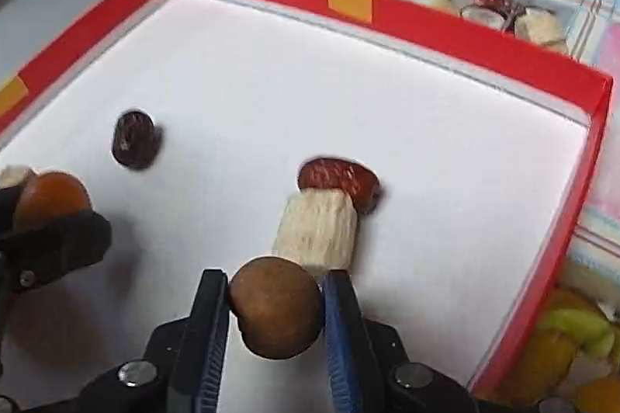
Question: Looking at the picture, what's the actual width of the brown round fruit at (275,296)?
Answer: The brown round fruit at (275,296): about 2.1 cm.

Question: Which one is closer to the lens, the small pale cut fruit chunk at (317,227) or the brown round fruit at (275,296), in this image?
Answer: The brown round fruit is the nearer one.

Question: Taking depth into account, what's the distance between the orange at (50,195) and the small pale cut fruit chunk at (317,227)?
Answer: Somewhere around 8.9 cm.

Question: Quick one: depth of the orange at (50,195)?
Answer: Maybe 14.9 cm.

